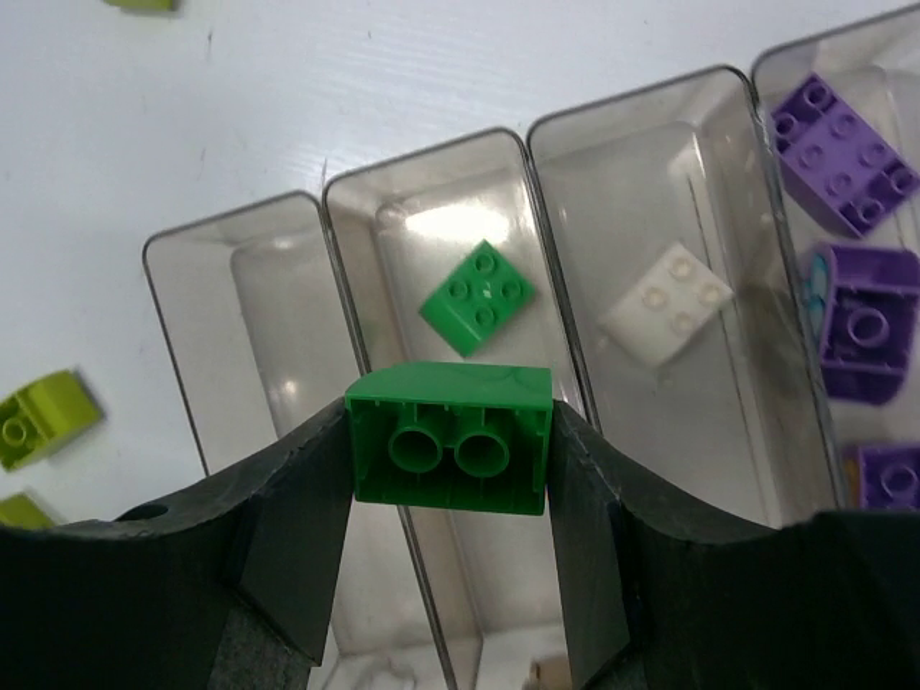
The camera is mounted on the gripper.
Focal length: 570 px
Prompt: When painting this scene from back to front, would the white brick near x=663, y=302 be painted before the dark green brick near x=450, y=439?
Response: yes

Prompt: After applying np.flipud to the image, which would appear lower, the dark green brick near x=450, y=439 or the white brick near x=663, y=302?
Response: the white brick

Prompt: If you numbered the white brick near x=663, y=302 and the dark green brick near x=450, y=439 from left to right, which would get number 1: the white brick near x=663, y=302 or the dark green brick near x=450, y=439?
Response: the dark green brick

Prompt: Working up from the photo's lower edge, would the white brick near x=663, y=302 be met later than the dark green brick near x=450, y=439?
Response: yes

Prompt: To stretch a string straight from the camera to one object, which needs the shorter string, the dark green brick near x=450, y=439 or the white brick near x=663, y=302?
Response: the dark green brick

